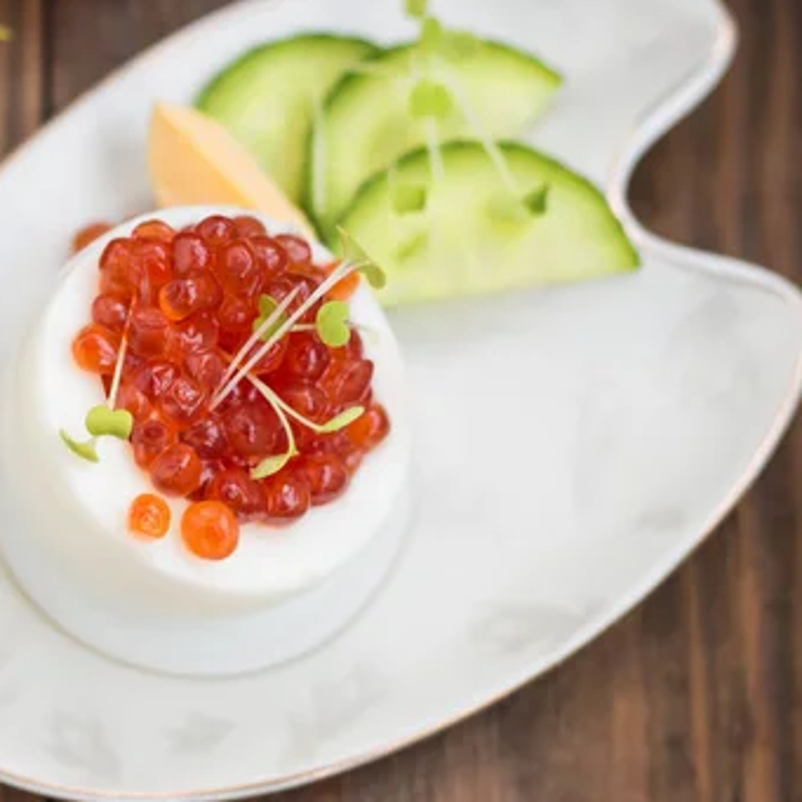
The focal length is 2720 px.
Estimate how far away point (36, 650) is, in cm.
36.2
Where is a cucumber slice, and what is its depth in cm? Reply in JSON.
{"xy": [483, 224], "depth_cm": 37.0}
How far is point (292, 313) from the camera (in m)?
0.335
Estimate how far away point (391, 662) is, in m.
0.365
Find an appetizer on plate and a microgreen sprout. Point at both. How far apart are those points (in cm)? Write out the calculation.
Appetizer on plate: at (203, 443), depth ≈ 33.3 cm
Microgreen sprout: at (450, 109), depth ≈ 36.9 cm
Offset in the image plane ≈ 5.6 cm
Depth offset = 36.9 - 33.3 = 3.6 cm
Total distance = √(offset in the image plane² + depth offset²) = √(5.6² + 3.6²) = 6.7 cm
